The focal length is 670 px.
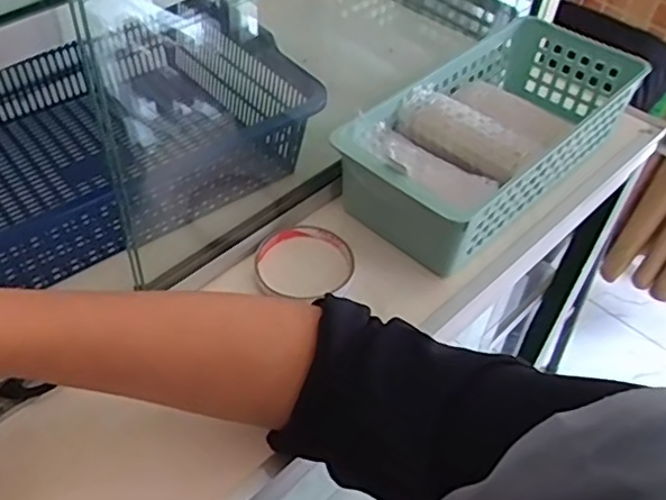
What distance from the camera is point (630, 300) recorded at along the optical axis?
2.002 meters

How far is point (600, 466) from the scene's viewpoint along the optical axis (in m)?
0.268

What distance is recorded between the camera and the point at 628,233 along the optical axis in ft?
6.110

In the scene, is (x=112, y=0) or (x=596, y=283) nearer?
(x=112, y=0)

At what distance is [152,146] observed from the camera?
0.646 meters

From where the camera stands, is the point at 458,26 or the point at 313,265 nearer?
the point at 313,265

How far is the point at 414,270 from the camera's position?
569 millimetres

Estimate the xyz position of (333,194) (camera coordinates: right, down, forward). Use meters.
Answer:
(0.000, -0.049, 0.592)

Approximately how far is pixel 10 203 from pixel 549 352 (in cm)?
146.6

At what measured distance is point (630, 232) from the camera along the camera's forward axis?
6.094 feet

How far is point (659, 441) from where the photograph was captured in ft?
0.868

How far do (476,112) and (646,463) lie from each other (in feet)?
1.312

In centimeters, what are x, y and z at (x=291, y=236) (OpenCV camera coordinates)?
(-3.6, -1.1, 56.5)

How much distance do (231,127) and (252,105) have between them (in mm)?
30

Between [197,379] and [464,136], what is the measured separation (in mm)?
327

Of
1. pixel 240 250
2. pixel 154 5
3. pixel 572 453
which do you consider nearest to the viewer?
pixel 572 453

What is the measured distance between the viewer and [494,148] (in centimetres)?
57.2

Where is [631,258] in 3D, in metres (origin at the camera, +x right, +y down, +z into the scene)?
(0.844, 0.026, 1.936)

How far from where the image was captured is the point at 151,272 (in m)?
0.503

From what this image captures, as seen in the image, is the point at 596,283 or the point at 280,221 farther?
the point at 596,283

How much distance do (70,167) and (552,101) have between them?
511 millimetres

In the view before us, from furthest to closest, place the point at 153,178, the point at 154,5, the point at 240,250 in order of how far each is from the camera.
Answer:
1. the point at 154,5
2. the point at 153,178
3. the point at 240,250

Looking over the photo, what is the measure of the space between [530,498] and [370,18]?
58.6cm
